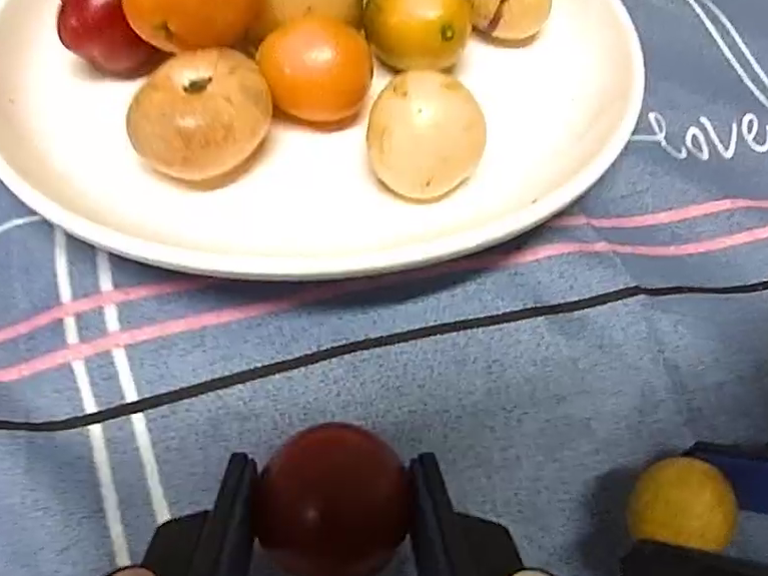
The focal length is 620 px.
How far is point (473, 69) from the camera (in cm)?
22.1
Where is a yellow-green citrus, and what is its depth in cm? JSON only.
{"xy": [415, 21], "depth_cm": 18.9}
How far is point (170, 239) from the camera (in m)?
0.169
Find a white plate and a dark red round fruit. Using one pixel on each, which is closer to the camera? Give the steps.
White plate: at (31, 147), depth ≈ 18.1 cm
Dark red round fruit: at (334, 516), depth ≈ 10.4 cm
Compare the depths: 10.4 < 18.1
Answer: dark red round fruit
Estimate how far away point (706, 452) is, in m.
0.129
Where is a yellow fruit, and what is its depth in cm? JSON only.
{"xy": [683, 506], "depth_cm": 11.2}
